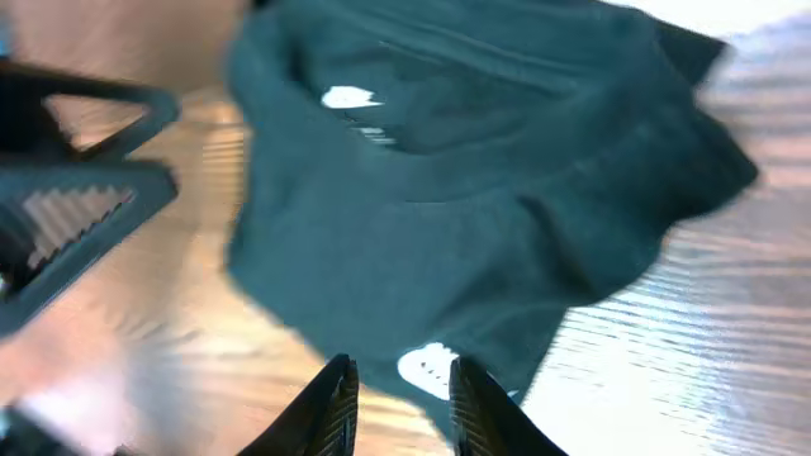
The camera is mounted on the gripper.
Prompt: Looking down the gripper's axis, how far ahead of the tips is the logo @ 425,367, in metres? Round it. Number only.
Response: 0.08

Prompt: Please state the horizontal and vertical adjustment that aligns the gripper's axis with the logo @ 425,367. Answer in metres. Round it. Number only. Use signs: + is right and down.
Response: 0.01, 0.07

